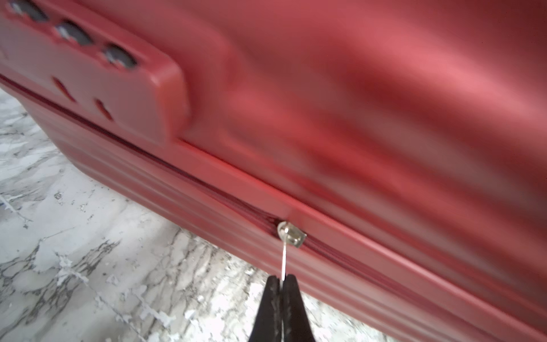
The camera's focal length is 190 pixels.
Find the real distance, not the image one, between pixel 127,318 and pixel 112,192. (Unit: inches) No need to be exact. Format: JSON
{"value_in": 5}
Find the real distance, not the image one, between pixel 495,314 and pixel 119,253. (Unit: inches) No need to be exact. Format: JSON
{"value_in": 11}
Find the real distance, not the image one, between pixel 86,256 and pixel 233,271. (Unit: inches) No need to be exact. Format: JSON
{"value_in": 5}
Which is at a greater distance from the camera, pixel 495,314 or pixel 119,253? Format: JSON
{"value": "pixel 119,253"}
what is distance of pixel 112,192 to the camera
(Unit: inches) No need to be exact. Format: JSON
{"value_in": 8}
